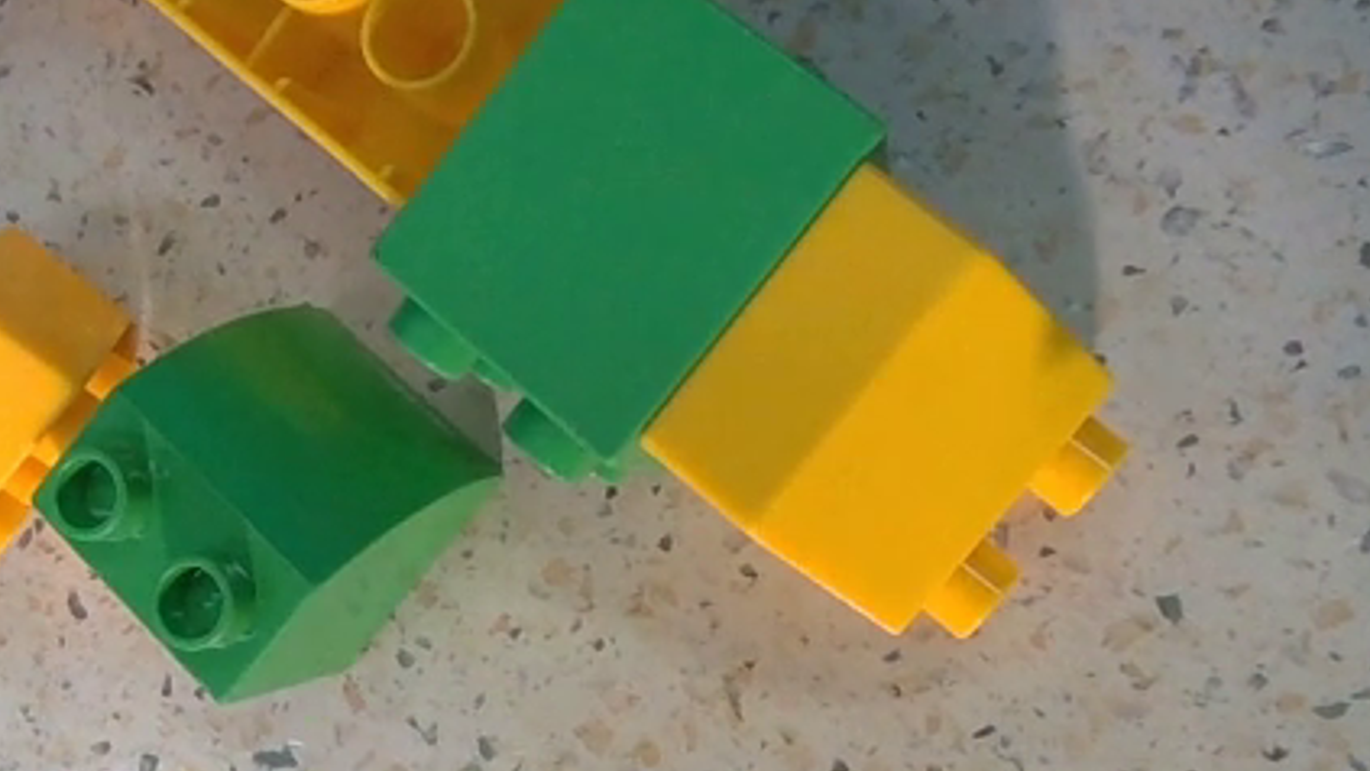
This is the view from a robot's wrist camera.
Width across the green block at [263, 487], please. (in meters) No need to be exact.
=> 0.04m.
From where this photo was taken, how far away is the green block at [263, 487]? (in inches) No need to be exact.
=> 5in.
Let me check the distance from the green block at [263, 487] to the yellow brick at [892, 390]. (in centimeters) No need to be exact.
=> 6cm.
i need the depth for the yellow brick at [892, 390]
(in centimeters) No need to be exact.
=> 11cm.
